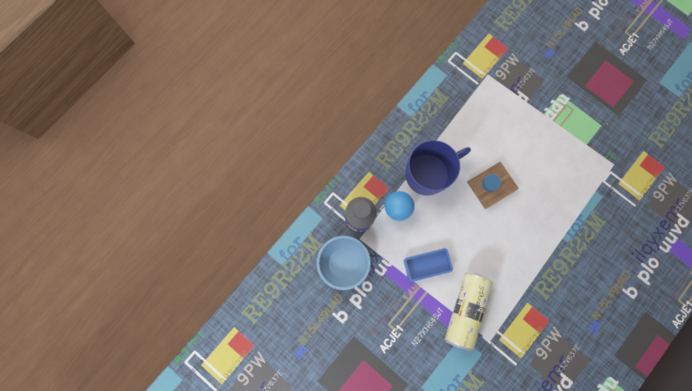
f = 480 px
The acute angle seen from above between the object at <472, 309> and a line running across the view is 71 deg.
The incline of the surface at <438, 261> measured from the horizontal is 0 deg.
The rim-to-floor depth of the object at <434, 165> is 7.7 cm.
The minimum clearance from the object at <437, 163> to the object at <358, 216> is 8.4 cm.
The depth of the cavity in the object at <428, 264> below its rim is 1.3 cm.
